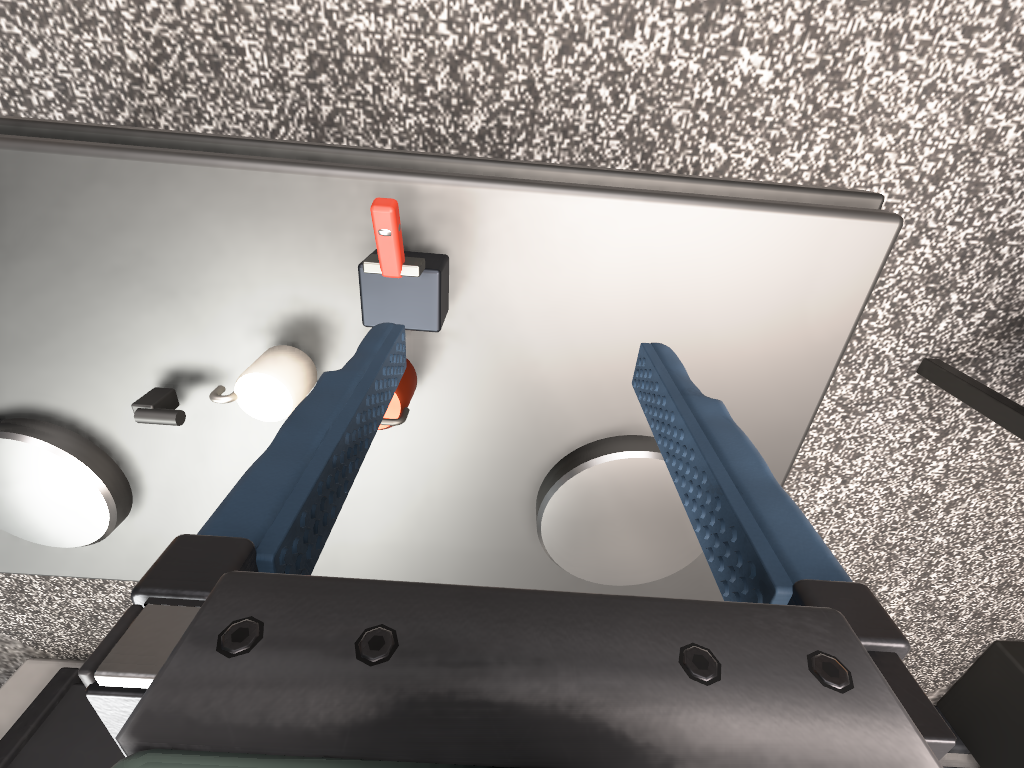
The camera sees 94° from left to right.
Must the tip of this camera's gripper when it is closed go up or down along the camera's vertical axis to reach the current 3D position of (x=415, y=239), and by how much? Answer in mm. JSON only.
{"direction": "up", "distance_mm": 199}

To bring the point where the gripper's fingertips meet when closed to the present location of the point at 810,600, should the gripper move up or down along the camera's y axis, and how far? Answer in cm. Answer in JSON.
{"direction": "down", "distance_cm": 4.4}

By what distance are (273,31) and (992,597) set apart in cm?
359.5

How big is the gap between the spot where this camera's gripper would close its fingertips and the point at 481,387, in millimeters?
641

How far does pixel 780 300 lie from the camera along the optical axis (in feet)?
2.378

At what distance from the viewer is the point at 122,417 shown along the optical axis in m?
0.847

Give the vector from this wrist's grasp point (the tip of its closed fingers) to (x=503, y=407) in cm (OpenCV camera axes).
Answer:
(-1.8, 5.1, 65.7)

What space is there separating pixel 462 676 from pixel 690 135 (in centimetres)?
154.9

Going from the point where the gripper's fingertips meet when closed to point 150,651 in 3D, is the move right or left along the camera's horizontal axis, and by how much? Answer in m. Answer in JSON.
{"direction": "left", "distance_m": 0.048}

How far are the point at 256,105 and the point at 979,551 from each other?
323.6cm

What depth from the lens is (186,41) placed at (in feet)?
4.061

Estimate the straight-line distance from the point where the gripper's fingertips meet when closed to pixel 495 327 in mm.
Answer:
591

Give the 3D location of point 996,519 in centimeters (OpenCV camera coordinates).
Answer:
(203.6, 56.9, 199.6)

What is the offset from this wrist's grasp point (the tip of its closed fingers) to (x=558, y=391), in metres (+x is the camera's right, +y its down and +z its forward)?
(0.076, 0.023, 0.640)

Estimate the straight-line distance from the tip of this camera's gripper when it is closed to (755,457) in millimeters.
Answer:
84

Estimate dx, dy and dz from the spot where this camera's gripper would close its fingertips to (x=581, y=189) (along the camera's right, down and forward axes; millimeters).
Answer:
(93, -259, 491)

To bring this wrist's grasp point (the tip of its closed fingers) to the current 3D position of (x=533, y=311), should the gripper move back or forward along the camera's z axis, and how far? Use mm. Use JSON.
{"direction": "forward", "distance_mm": 571}

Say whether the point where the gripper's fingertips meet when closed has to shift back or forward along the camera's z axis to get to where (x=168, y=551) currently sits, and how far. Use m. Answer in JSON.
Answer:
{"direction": "back", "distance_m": 0.097}

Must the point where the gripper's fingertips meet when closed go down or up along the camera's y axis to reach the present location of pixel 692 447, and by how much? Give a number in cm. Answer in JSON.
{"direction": "down", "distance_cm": 2.6}

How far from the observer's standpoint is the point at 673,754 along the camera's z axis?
0.152 ft
